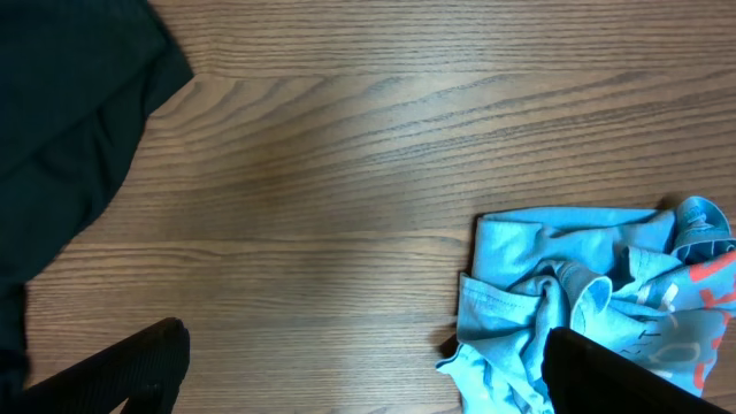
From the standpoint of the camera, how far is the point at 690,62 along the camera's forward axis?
0.929 feet

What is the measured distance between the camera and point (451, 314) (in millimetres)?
319

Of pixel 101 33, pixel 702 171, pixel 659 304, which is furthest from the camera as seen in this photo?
pixel 702 171

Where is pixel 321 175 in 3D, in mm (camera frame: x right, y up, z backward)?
(-37, 25, -291)

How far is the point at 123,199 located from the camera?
29.0cm

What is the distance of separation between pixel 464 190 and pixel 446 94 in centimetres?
7.5

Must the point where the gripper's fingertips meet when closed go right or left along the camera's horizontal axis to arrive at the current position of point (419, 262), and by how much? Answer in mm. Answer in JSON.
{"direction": "right", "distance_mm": 42}

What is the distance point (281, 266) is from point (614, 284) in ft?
0.842

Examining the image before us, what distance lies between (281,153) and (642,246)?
0.288m

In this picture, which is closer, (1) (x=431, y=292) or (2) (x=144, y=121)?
(2) (x=144, y=121)

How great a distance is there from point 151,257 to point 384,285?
19.1 cm

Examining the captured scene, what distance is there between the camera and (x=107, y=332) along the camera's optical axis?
12.28 inches

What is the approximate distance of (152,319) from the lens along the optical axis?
0.311m

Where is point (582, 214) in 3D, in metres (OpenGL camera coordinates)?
(0.171, -0.005, -0.298)

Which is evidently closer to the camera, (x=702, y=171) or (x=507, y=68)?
(x=507, y=68)

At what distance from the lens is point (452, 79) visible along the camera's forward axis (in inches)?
11.03

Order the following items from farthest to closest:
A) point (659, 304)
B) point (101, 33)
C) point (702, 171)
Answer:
point (702, 171) → point (659, 304) → point (101, 33)

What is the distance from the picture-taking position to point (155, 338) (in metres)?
0.082

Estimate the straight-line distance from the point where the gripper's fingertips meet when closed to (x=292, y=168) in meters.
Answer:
0.213

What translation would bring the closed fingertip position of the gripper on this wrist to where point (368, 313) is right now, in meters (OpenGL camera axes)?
(0.000, -0.056, -0.221)

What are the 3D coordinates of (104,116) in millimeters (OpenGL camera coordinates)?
(-185, 64, -258)

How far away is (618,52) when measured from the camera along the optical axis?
0.280 meters

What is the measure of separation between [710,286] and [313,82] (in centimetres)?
32.6

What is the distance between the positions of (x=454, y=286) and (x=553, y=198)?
0.108 meters

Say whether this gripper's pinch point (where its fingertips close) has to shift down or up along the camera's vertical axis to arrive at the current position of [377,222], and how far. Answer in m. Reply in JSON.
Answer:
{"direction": "up", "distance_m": 0.022}

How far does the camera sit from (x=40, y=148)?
0.257 metres

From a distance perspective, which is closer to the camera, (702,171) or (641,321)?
(641,321)
